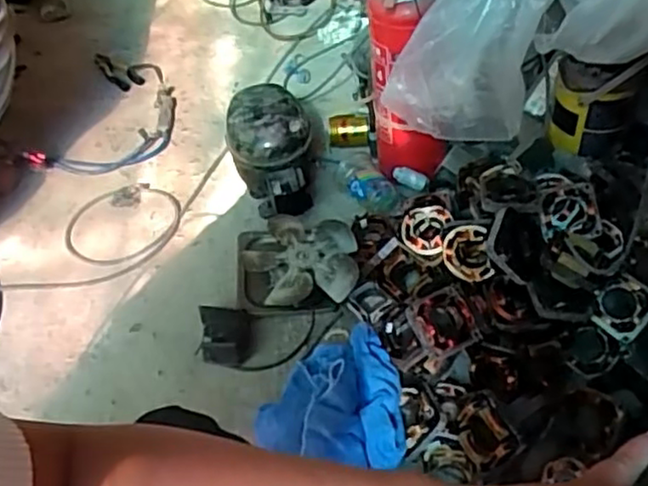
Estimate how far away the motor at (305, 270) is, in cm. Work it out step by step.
Edges: (237, 267), (359, 267)
Physical span ≈ 19.5 cm
Span in pixels = 359 - 237 = 122 px
Focal length ≈ 670 px
Depth = focal length · physical span / span in pixels = 670 · 19.5 / 122 = 107.1 cm
